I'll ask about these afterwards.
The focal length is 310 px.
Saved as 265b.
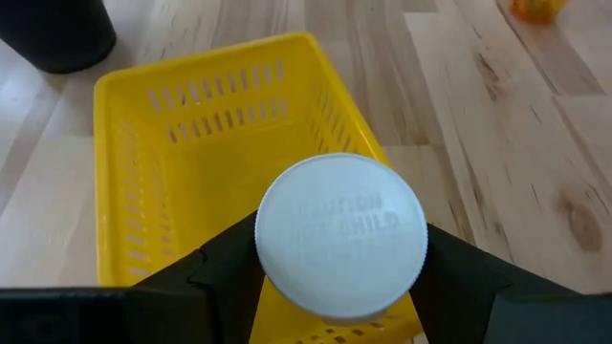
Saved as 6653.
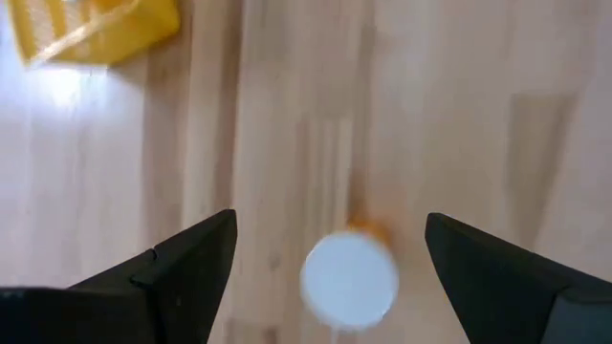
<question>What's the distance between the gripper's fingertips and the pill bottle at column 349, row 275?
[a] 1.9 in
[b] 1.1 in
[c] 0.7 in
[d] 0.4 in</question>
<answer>[a]</answer>
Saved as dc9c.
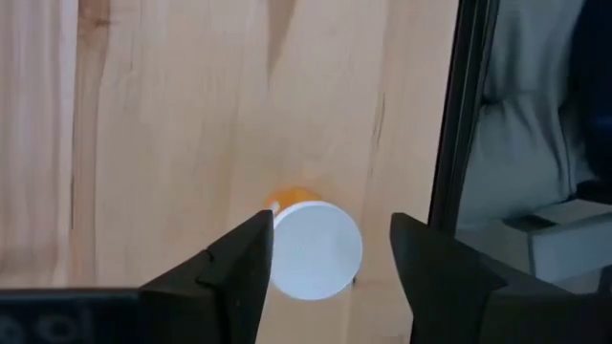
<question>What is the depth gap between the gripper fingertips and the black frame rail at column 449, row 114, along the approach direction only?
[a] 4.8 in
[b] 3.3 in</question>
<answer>[a]</answer>
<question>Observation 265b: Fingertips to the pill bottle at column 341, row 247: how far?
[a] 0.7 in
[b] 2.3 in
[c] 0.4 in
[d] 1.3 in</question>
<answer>[d]</answer>
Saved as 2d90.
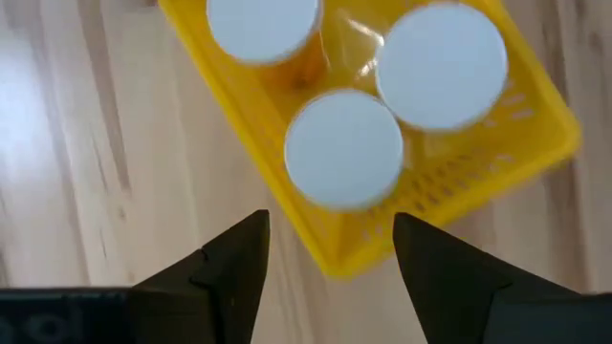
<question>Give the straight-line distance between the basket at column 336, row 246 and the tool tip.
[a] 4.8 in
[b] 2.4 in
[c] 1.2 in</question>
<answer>[c]</answer>
